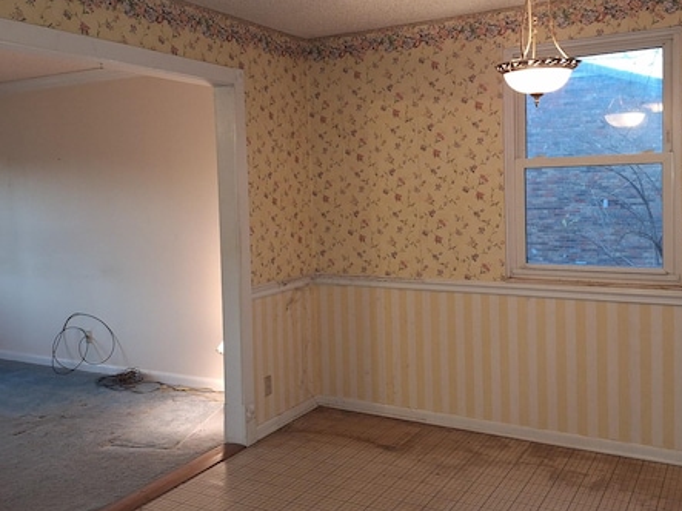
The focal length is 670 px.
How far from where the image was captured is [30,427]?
433cm

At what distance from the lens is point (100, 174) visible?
211 inches

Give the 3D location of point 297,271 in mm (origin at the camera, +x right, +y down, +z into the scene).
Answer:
(-275, 102, 4343)

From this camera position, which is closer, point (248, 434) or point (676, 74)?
point (676, 74)

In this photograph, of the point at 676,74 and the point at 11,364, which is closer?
the point at 676,74

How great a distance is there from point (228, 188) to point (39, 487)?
1793 mm

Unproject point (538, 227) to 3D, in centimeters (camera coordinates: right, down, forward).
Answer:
(111, -16, 375)

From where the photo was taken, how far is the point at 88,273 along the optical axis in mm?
5511

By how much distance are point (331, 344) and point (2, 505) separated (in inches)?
80.9

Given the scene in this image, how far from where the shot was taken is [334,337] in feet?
14.7

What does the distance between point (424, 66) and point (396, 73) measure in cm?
19

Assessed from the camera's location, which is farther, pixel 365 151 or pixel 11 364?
pixel 11 364

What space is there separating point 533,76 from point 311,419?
2658mm

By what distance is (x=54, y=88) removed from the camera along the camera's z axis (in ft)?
18.1

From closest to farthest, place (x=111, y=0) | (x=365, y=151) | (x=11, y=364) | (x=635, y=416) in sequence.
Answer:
(x=111, y=0)
(x=635, y=416)
(x=365, y=151)
(x=11, y=364)

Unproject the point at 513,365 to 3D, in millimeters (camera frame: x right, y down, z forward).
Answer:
(987, 627, 3856)

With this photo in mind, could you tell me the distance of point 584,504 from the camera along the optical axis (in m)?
3.09

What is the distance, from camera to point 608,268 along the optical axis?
3.57 metres

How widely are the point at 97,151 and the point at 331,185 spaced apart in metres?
2.13

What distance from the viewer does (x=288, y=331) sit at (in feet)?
14.0

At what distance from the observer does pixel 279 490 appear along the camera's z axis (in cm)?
335

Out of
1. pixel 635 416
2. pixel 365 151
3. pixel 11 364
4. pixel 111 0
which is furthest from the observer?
pixel 11 364

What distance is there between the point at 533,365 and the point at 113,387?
3109mm
